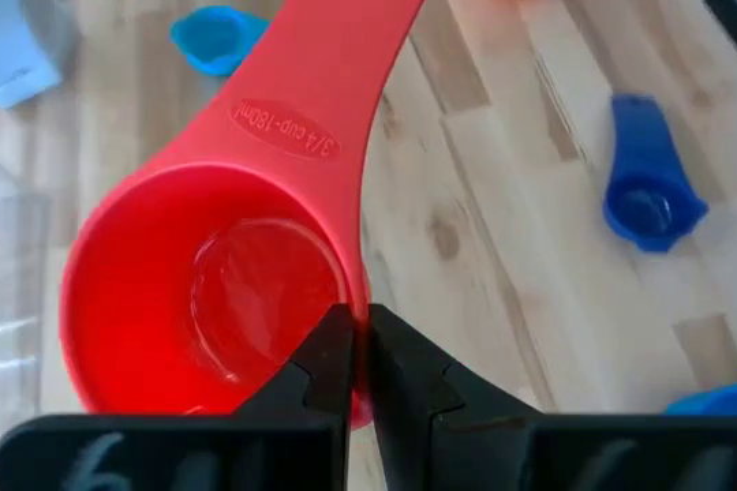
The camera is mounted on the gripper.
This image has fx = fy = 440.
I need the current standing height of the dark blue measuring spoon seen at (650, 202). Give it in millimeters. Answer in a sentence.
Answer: The dark blue measuring spoon seen at (650, 202) rises 24 mm from the table.
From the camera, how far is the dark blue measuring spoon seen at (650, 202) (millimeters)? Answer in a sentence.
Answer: As far as I can tell, the dark blue measuring spoon seen at (650, 202) is 296 mm from the camera.
